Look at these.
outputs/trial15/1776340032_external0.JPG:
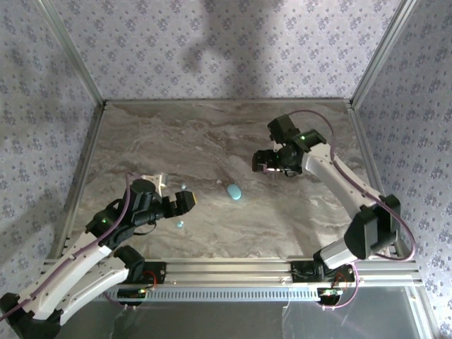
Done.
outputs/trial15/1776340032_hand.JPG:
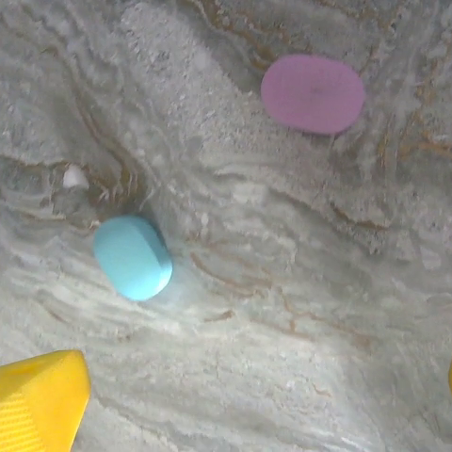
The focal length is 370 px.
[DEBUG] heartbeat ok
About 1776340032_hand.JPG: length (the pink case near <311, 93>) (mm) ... 60
